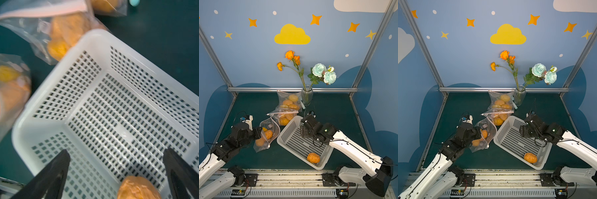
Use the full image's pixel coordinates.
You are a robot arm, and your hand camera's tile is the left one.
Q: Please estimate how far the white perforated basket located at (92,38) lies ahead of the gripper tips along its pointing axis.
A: 7.4in.
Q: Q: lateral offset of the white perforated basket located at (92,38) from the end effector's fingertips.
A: 1.8in to the left.
